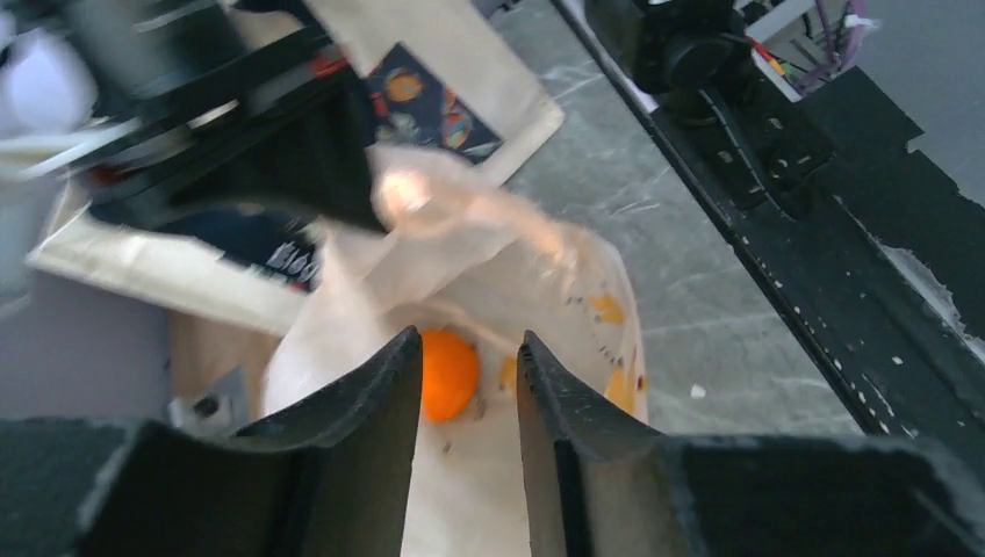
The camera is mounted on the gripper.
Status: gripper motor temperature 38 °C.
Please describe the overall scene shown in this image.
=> The view looks down past two dark gripper fingers toward a pale, crumpled bag or liner with a rounded orange object and some orange-yellow patches inside it. A blurred black device is at the upper left, near a cardboard box and a dark panel with colourful pictures. To the right are a grey surface and a black structure with some coloured wires.
State whether the point located at <451, 374> appears left or right of the gripper.
=> left
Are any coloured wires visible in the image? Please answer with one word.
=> Yes
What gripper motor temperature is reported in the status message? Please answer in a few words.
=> 38 °C
Question for the scene: gripper goes 5.4 cm ahead in its facing direction — is the point located at <451, 374> still beyond it? Return a boolean.
=> true
